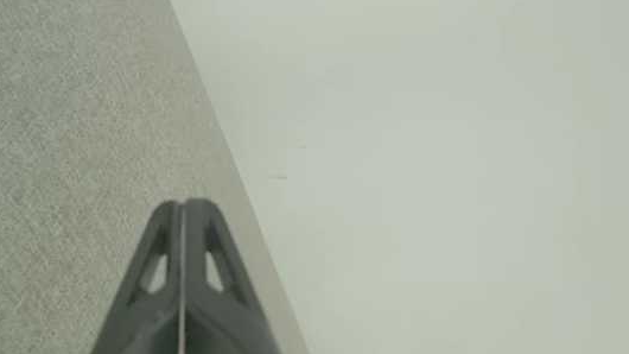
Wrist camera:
Question: What's the camera's distance to the spot at 395,103 in centimeters? Just the number.
Answer: 62.9

Question: Based on this photo, what's the distance between the spot at 599,271 and the spot at 395,103 in centimeters? Just the number.
Answer: 27.4

Question: Camera-to-spot at 615,88 range in centimeters? Just the number.
Answer: 60.9

